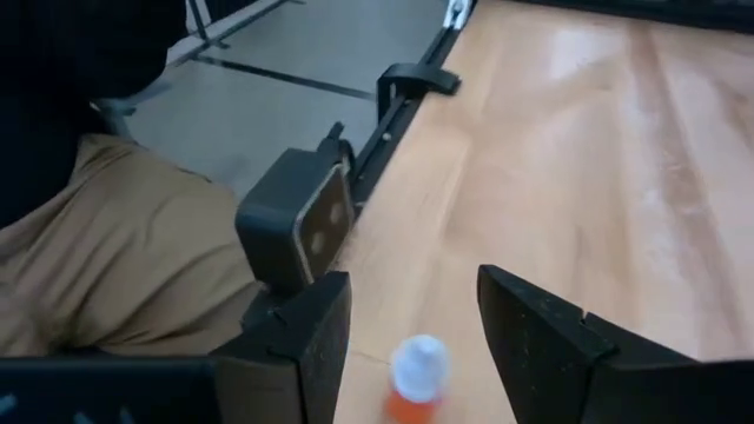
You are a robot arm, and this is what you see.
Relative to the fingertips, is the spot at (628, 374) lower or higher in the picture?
lower
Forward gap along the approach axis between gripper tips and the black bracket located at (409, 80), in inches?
8.7 inches
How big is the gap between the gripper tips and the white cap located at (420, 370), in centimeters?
2.6 centimeters
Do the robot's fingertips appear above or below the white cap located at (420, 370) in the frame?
above
